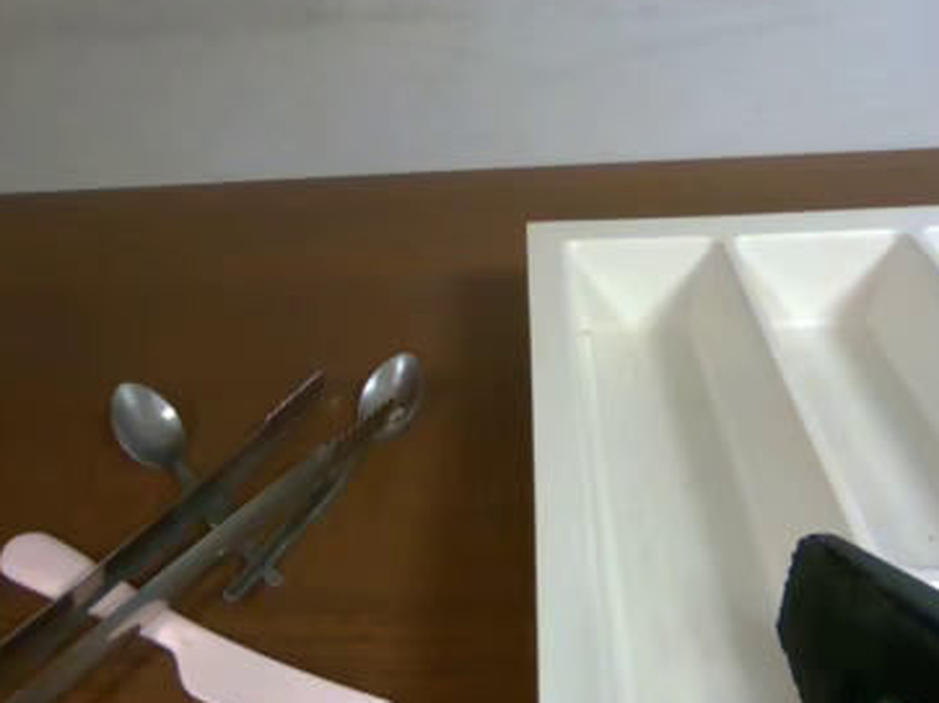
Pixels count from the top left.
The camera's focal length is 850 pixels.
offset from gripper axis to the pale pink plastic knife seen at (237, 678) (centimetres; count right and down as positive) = (-5.0, 16.2)
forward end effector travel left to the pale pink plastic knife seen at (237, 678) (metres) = 0.118
